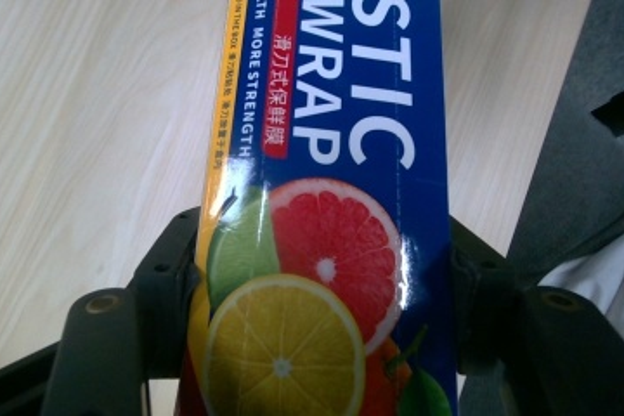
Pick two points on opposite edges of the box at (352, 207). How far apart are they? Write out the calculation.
True size ≈ 5.4 cm
Edge pixels: (203, 207), (446, 207)
Apparent size = 446 − 203 = 243 px
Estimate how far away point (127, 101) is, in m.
0.226
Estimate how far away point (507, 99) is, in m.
0.255
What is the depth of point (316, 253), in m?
0.078
